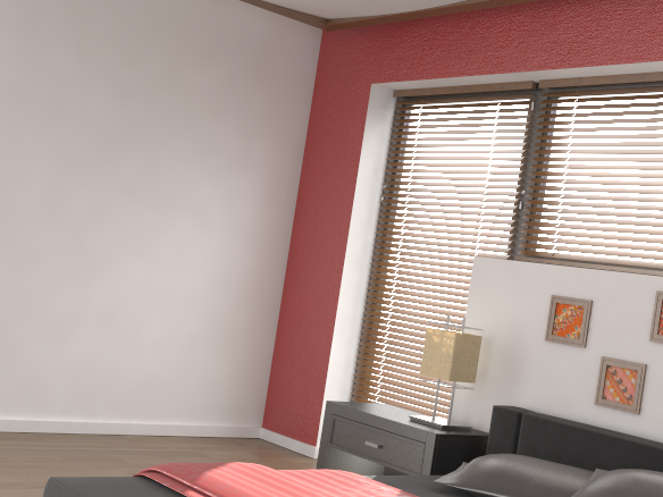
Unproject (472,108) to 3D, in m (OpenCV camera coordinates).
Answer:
(0.74, -0.74, 5.38)

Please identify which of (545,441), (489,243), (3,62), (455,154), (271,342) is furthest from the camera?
(271,342)

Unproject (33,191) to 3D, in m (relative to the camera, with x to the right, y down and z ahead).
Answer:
(-1.47, -0.28, 4.89)

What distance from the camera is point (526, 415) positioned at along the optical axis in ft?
13.9

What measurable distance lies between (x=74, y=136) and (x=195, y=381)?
5.06ft

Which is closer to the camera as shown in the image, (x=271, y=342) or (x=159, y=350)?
(x=159, y=350)

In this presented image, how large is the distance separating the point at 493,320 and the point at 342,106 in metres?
1.75

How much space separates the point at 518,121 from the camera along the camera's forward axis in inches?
202

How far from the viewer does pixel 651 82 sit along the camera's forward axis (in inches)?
180

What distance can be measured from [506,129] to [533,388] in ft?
4.52

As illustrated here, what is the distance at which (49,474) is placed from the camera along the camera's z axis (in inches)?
163

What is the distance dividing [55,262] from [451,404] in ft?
6.82

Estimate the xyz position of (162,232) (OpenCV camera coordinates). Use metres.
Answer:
(-0.91, -0.09, 5.40)

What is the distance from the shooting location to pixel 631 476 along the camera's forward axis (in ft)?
10.8

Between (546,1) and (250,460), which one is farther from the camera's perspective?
(250,460)

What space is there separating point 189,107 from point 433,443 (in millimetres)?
2324

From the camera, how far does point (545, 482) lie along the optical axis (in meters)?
3.50

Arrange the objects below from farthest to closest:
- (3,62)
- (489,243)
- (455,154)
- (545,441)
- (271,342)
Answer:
1. (271,342)
2. (455,154)
3. (489,243)
4. (3,62)
5. (545,441)

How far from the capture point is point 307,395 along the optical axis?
224 inches

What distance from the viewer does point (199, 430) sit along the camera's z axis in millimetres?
5629

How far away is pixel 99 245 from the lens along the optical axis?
5.15 meters

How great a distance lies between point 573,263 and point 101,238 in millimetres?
2345

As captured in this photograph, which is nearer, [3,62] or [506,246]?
[3,62]
